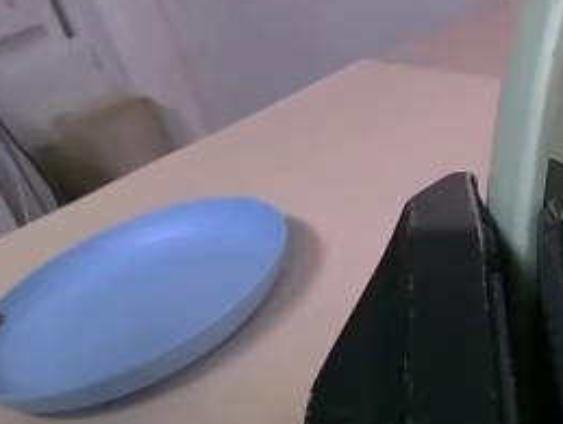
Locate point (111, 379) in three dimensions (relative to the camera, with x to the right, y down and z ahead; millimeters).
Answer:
(-79, 79, 435)

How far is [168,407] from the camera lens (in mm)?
441

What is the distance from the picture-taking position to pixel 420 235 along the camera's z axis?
0.074 metres

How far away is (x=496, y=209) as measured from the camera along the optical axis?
79 millimetres

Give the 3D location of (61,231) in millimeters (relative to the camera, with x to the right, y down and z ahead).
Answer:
(-171, 14, 718)

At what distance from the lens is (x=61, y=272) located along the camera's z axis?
1.949 feet

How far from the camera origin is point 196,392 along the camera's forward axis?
1.447ft

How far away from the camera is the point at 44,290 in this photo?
0.585 metres

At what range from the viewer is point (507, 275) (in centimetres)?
7.8

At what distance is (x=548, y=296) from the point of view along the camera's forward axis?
7.1cm

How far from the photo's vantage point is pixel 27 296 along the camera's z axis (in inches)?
22.79
